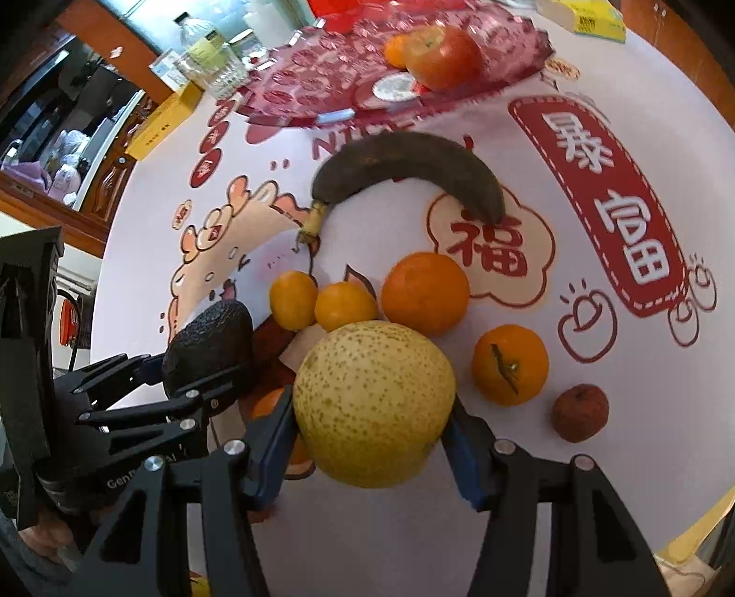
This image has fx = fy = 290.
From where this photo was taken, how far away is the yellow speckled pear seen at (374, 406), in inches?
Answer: 3.1 inches
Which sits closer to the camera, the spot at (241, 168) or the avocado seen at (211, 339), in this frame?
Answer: The avocado seen at (211, 339)
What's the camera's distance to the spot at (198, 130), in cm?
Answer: 34.8 centimeters
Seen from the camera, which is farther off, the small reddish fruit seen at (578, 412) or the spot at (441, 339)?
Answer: The spot at (441, 339)
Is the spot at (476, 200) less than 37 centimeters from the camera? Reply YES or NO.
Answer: YES
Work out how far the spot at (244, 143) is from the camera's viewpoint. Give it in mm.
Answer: 278 millimeters
